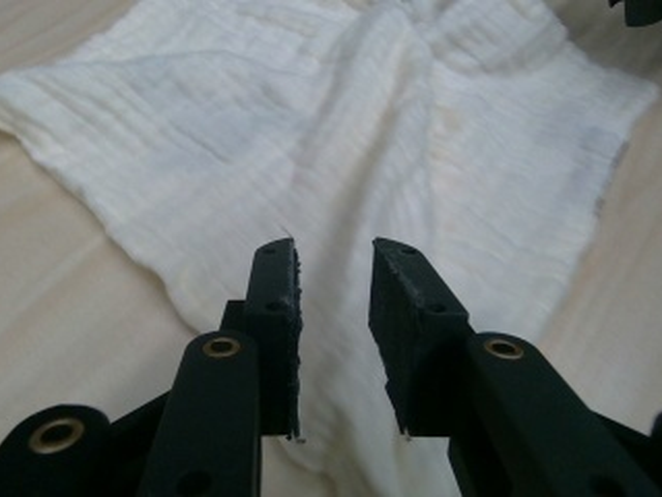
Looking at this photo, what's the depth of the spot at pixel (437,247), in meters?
Somewhere near 0.191 meters.
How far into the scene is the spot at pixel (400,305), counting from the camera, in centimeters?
Looks like 8.7 centimeters.
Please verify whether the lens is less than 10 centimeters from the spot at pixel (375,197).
No.
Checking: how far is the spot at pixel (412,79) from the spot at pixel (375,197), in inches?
It comes to 3.3 inches.
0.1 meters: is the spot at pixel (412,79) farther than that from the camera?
Yes.
